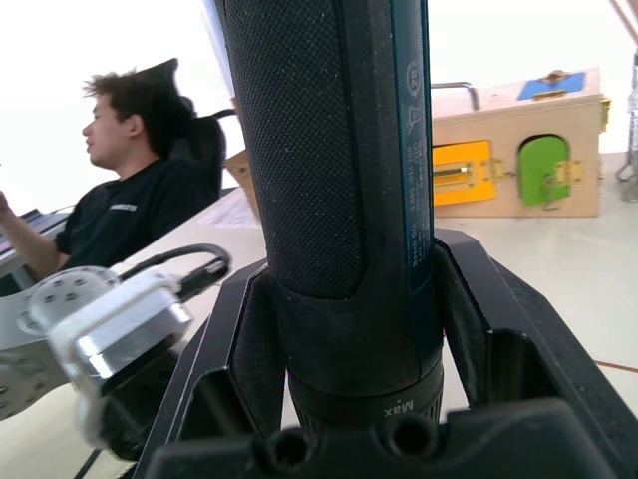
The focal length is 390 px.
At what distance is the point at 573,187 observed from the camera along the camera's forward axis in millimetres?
407

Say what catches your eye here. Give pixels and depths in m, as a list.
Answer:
- black shirt [130,200]: 0.993 m

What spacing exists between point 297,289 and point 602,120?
0.428 m

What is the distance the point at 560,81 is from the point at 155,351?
0.470 metres

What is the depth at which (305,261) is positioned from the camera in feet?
0.231

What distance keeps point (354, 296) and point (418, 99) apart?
0.036 meters

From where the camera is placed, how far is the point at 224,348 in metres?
0.064

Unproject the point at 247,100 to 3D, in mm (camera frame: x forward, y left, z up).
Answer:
(66, 12, 23)

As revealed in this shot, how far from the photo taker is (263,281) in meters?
0.085

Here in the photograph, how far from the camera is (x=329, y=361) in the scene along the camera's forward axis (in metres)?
0.078

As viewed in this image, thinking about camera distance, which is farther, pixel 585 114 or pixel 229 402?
pixel 585 114

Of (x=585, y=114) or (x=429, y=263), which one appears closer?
(x=429, y=263)

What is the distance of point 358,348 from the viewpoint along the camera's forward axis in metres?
0.076

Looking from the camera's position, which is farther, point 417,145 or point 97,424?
point 97,424

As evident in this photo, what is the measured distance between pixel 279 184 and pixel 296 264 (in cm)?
1.5

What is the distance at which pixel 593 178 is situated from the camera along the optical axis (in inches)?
15.58

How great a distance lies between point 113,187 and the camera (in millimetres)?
1068

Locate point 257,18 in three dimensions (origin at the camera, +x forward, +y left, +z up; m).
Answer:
(0.061, 0.010, 0.035)
